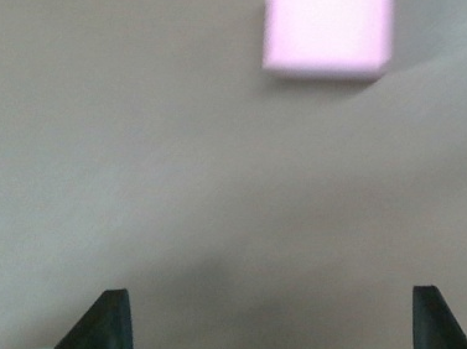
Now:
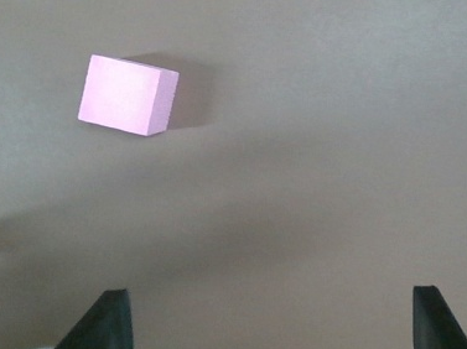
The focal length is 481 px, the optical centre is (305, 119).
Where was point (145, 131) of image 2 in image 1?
[380, 59]
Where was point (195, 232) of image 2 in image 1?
[452, 227]
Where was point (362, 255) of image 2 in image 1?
out of view
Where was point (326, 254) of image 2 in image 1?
out of view
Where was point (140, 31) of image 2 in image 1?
out of view
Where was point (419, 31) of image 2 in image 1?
out of view
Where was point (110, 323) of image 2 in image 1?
on the gripper
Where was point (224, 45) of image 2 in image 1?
out of view
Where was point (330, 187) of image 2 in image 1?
out of view
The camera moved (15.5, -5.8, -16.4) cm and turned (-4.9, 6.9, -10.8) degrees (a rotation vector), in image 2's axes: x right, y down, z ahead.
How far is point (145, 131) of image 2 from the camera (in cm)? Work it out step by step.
In image 1: (380, 59)
Lens distortion: small
With the camera's turn undone = (380, 59) rotated by (4.9, -6.9, 10.8) degrees = (336, 28)
Disparity in x = 336 − 145 = 191 px
Pixels from centre = 336 − 305 = 31 px
Depth = (focal length × move right − pixels from centre × move ahead) / disparity = (481 × 15.5 − 31 × (-16.4)) / 191 = (7455.5 − (-508.4)) / 191 = 7963.9 / 191 = 41.7 cm
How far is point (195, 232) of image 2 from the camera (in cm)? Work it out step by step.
In image 1: (452, 227)
Lens distortion: small
With the camera's turn undone = (452, 227) rotated by (4.9, -6.9, 10.8) degrees = (371, 202)
Disparity in x = 371 − 195 = 176 px
Pixels from centre = 371 − 305 = 66 px
Depth = (focal length × move right − pixels from centre × move ahead) / disparity = (481 × 15.5 − 66 × (-16.4)) / 176 = (7455.5 − (-1082.4)) / 176 = 8537.9 / 176 = 48.5 cm
